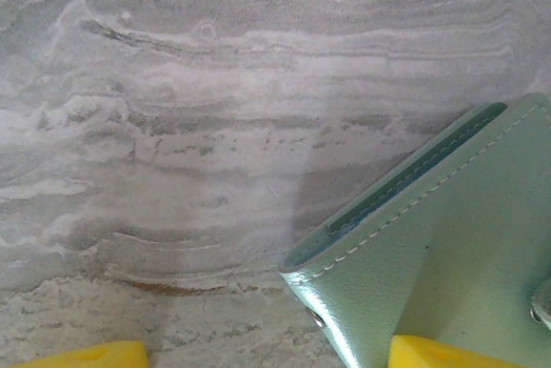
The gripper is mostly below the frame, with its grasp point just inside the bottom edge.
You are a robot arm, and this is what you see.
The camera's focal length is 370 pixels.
### does the card holder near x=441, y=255 fall within 8.6cm of gripper tips
yes

